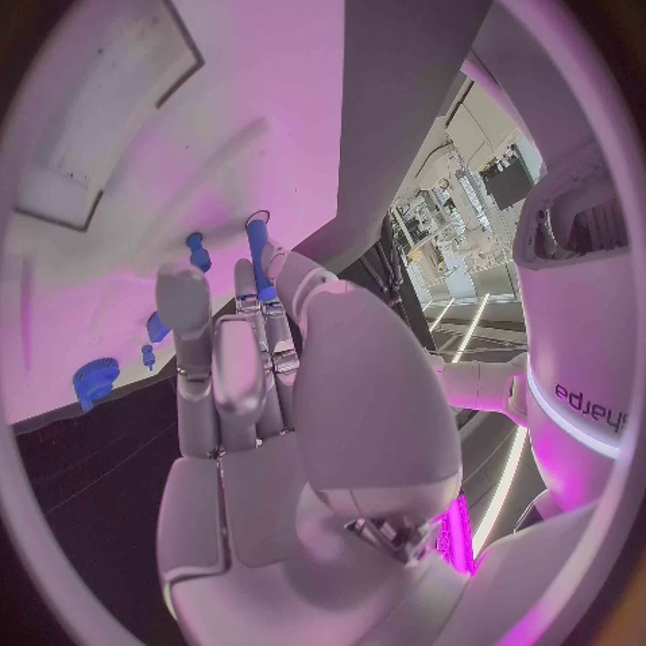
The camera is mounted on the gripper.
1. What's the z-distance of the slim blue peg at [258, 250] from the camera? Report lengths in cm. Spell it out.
twelve centimetres
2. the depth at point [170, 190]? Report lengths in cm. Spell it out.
six centimetres
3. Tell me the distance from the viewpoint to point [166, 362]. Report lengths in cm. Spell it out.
twenty-five centimetres
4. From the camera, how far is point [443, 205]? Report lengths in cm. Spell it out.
two hundred seventy-two centimetres
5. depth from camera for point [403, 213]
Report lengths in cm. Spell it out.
three hundred three centimetres
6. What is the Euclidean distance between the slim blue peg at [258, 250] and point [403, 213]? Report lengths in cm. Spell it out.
three hundred sixty-eight centimetres
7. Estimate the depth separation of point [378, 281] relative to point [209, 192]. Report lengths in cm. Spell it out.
fifty-eight centimetres
